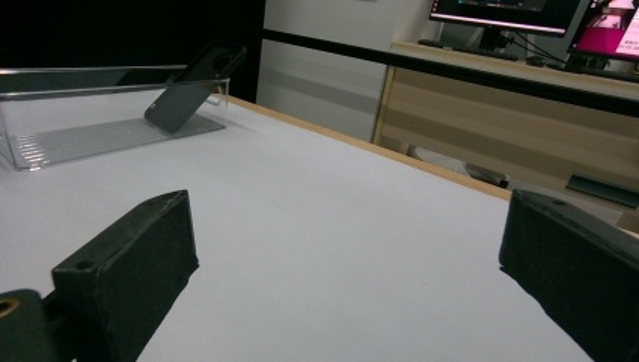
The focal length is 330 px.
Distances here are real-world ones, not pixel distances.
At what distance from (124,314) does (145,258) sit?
0.011 m

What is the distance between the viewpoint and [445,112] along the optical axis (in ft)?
4.637

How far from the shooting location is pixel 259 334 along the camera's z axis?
0.624 feet

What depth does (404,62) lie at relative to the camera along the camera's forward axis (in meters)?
1.128

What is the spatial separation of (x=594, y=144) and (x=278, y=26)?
4.800 feet

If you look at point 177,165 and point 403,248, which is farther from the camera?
point 177,165

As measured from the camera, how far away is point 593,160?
1.181 m

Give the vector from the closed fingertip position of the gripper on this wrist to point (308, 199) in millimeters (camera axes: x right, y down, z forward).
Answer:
(-20, 13, 228)

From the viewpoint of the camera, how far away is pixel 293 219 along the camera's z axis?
0.304 m

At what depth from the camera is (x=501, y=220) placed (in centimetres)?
35.7

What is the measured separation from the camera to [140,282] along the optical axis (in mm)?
67

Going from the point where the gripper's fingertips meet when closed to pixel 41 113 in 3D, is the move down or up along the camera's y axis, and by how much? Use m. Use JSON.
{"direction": "up", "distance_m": 0.069}

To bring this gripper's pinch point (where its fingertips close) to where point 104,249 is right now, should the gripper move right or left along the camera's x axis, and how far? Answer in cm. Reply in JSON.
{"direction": "left", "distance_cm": 4.9}

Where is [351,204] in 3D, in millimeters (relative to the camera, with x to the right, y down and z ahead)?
(35, 25, 345)

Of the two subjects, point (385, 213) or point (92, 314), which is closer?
point (92, 314)

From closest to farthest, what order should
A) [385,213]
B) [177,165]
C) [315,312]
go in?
1. [315,312]
2. [385,213]
3. [177,165]

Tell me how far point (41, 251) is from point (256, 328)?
6.34 inches

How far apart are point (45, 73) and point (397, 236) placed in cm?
42.5

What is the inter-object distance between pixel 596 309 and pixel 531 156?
1.459 meters

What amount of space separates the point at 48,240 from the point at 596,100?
117.7 centimetres

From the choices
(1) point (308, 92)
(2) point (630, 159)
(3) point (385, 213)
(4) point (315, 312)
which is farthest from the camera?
(1) point (308, 92)

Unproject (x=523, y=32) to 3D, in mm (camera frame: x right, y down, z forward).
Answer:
(939, -680, 1491)

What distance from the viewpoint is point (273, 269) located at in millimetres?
240

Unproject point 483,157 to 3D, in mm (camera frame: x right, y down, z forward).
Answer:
(699, -98, 1391)

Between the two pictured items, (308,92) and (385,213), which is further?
(308,92)

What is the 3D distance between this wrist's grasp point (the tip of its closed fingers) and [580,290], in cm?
6.6

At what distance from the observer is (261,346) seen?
0.602 ft
